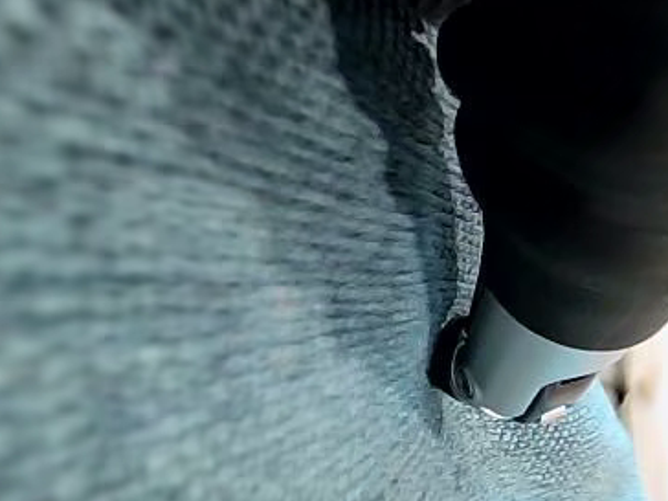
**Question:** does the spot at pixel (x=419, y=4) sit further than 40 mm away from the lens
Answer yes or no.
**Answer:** Yes.

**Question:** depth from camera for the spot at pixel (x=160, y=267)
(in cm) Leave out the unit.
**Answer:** 5.5

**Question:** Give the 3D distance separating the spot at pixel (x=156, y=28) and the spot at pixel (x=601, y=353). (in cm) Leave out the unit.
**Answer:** 6.5

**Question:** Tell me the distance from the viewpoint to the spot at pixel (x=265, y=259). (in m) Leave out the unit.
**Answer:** 0.068

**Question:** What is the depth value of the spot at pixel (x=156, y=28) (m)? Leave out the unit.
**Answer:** 0.056

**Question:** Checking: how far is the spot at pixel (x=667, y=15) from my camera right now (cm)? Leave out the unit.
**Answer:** 4.7

